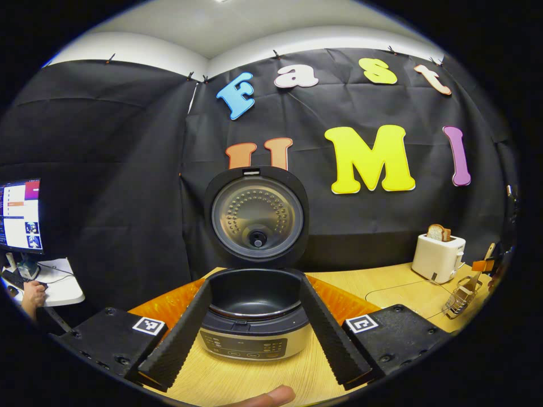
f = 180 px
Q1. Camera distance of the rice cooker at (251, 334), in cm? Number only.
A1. 16.3

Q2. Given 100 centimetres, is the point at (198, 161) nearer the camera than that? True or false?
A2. True.

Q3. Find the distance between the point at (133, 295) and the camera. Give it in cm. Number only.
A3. 55.5

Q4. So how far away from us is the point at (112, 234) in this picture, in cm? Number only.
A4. 54.3

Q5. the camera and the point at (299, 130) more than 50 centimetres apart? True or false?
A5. True.

